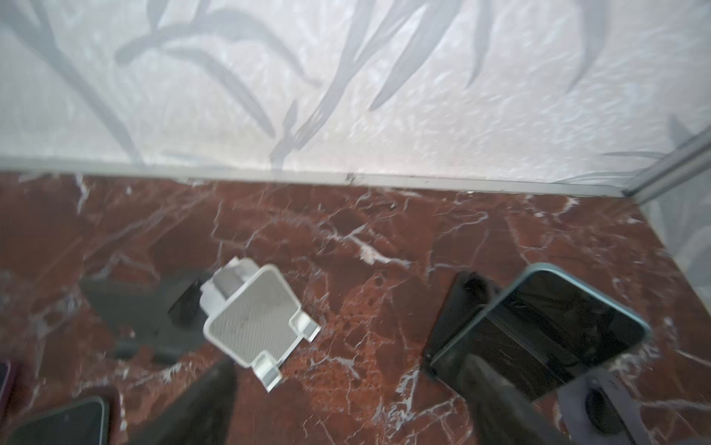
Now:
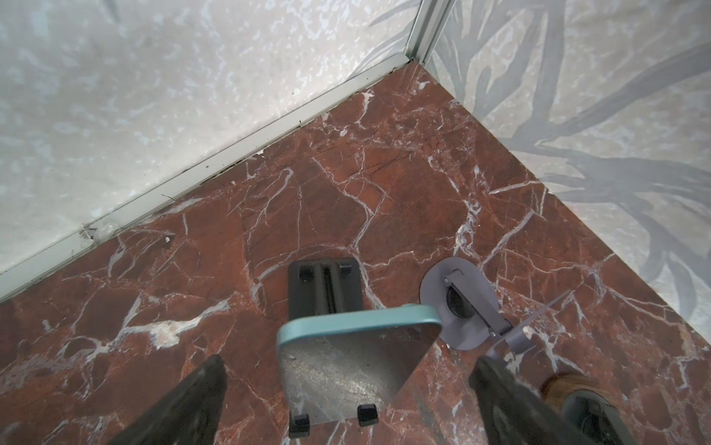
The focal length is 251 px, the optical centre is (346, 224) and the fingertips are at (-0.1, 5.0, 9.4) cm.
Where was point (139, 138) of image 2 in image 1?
[414, 145]
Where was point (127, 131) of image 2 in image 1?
[414, 138]
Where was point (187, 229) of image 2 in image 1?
[405, 208]
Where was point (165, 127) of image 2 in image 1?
[429, 147]
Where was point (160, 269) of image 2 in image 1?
[381, 218]
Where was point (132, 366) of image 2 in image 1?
[344, 256]
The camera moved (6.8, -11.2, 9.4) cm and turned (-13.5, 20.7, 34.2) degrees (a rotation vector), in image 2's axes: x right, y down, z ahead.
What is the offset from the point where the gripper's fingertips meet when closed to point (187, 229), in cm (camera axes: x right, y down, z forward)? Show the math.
In image 1: (405, 208)
Lens distortion: small
Corrected for the turn = (405, 208) rotated by (13.5, -20.7, -34.2) degrees = (281, 145)
Shift in x = 281 − 187 = 94 px
Pixels from centre = 281 − 346 = -65 px
Depth = (focal length × move right − pixels from centre × move ahead) ÷ shift = (251 × 6.8 − (-65) × 9.4) ÷ 94 = (1706.8 − (-611)) ÷ 94 = 2317.8 ÷ 94 = 24.7 cm
Right of the camera = (x − centre x) × depth ÷ focal length = (187 − 346) × 24.7 ÷ 251 = -15.6 cm
Down from the camera = (y − centre y) × depth ÷ focal length = (229 − 224) × 24.7 ÷ 251 = 0.5 cm
Offset = (right, down, depth) − fingertips = (-15.6, 0.5, 24.7) − (-0.1, 5.0, 9.4) = (-15.5, -4.5, 15.3) cm
Is that point where the fingertips would close? no
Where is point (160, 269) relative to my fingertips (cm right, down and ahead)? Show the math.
In image 1: (381, 218)
Lens distortion: small
Corrected for the turn = (381, 218) rotated by (13.5, -20.7, -34.2) degrees = (265, 167)
Shift in x = 265 − 160 = 105 px
Pixels from centre = 265 − 346 = -81 px
Depth = (focal length × move right − pixels from centre × move ahead) ÷ shift = (251 × 6.8 − (-81) × 9.4) ÷ 105 = (1706.8 − (-761.4)) ÷ 105 = 2468.2 ÷ 105 = 23.5 cm
Right of the camera ≈ -17.4 cm
Down from the camera ≈ 3.9 cm
Offset = (right, down, depth) − fingertips = (-17.4, 3.9, 23.5) − (-0.1, 5.0, 9.4) = (-17.3, -1.1, 14.1) cm
Is that point where the fingertips would close? no
